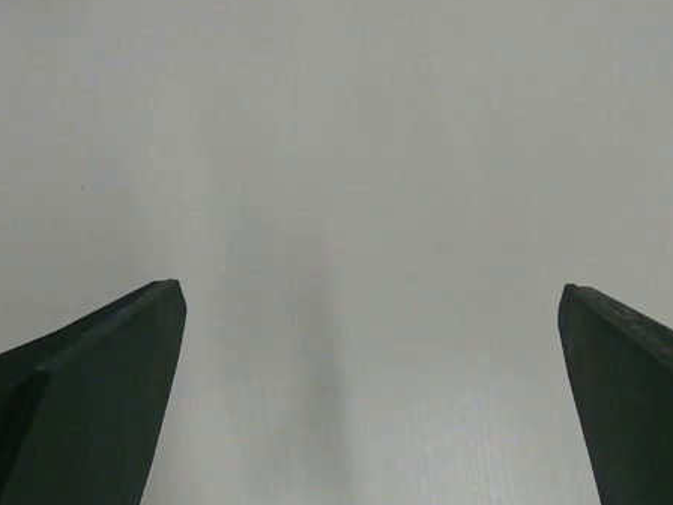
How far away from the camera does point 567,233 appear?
0.36 m

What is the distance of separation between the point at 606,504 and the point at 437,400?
0.19 m

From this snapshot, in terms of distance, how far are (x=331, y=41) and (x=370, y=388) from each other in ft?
0.62

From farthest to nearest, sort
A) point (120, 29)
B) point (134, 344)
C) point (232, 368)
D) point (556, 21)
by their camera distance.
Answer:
point (556, 21)
point (120, 29)
point (232, 368)
point (134, 344)

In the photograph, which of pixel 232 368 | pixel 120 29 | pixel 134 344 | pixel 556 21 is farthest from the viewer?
pixel 556 21

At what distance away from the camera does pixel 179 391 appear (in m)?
0.29

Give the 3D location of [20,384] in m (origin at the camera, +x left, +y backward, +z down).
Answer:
(0.043, -0.091, 0.018)

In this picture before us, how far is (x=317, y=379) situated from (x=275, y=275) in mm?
52

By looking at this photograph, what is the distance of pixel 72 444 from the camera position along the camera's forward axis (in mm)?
102

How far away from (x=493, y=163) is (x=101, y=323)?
27.9cm

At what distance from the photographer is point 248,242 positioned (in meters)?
0.31

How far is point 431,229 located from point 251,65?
0.13m

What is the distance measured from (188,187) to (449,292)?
5.51 inches

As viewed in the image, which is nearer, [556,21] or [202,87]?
[202,87]

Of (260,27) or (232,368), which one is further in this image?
(260,27)

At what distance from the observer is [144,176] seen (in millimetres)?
311

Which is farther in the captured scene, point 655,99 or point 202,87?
point 655,99

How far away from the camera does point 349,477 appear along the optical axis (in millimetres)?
296

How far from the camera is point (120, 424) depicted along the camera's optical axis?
0.12 m

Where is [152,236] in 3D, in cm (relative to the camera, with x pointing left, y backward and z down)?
(8.4, -30.5, -0.8)

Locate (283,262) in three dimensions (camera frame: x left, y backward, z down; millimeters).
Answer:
(25, -316, 4)

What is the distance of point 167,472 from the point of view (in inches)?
11.03

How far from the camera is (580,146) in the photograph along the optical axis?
0.38 metres
